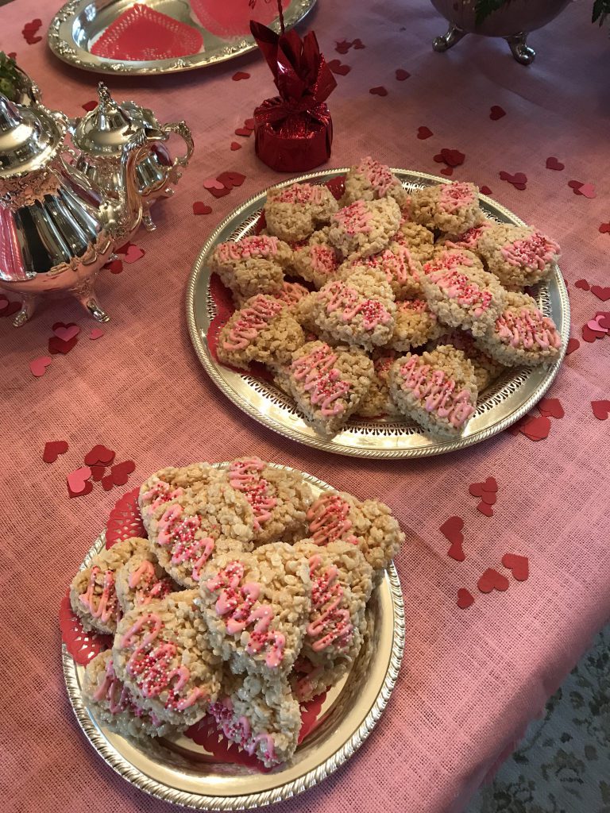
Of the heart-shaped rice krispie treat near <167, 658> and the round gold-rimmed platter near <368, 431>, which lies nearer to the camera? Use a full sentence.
Between the round gold-rimmed platter near <368, 431> and the heart-shaped rice krispie treat near <167, 658>, the nearer to the camera turns out to be the heart-shaped rice krispie treat.
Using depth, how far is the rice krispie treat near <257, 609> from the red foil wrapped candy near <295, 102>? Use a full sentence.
A straight line from the rice krispie treat near <257, 609> to the red foil wrapped candy near <295, 102> would be 51.1 centimetres long.
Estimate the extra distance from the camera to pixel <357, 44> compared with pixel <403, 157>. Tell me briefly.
The extra depth of pixel <357, 44> over pixel <403, 157> is 13.2 centimetres.
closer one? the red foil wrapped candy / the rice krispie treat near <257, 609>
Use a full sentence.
From the camera's viewpoint, the closer of the red foil wrapped candy and the rice krispie treat near <257, 609> is the rice krispie treat.
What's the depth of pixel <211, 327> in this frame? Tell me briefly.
The distance from the camera to pixel <211, 327> is 66.1 centimetres.
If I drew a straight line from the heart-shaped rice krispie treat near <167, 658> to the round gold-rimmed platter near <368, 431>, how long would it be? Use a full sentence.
From the heart-shaped rice krispie treat near <167, 658> to the round gold-rimmed platter near <368, 431> it is 23.3 centimetres.
